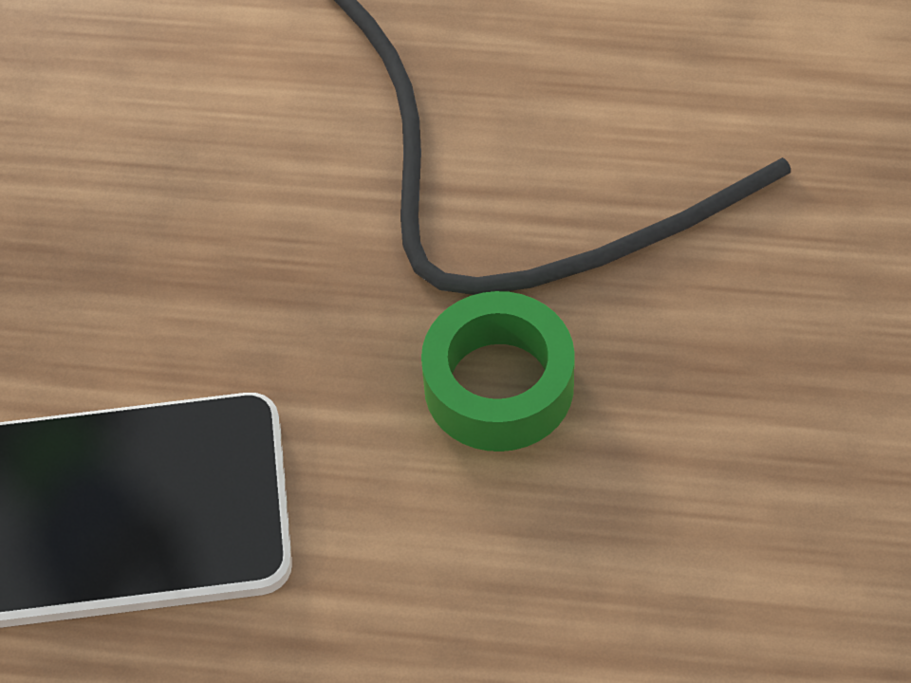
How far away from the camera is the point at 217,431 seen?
0.65 meters

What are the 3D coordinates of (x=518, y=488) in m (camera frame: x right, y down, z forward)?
(0.020, 0.046, 0.649)

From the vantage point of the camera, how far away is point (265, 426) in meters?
0.65

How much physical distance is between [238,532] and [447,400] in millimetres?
77

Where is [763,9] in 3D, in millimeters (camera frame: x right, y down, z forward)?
(112, -121, 749)

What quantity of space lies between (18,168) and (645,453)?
24.5 cm

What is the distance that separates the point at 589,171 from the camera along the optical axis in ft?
2.34

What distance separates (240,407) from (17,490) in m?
0.07

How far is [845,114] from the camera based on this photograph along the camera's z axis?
0.72 m

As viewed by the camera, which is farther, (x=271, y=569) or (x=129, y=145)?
(x=129, y=145)

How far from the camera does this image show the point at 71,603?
624mm

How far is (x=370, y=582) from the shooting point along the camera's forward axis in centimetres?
63.3

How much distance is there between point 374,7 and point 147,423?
0.19 metres

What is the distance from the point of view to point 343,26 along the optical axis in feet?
2.47

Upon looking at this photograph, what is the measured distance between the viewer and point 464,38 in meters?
0.75

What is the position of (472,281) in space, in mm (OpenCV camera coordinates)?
(6, -20, 683)

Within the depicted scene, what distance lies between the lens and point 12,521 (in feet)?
2.10

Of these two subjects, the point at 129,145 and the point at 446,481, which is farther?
the point at 129,145

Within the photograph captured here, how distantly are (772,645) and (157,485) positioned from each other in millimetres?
197
